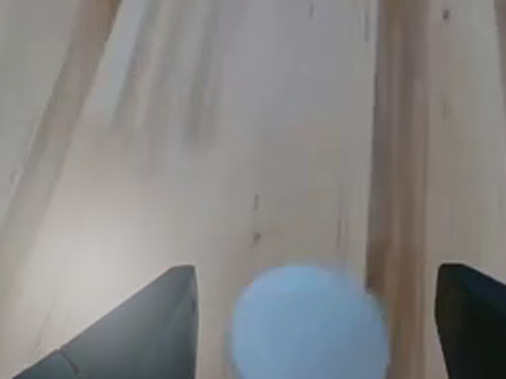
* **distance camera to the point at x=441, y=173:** 19.6 centimetres.
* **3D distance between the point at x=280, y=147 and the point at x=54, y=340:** 8.3 centimetres.
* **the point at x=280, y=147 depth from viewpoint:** 19.5 centimetres.
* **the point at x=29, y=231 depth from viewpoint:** 17.2 centimetres.
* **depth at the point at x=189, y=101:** 20.0 centimetres.
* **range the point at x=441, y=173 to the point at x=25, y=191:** 12.0 centimetres.
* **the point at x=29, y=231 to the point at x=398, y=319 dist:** 10.0 centimetres.
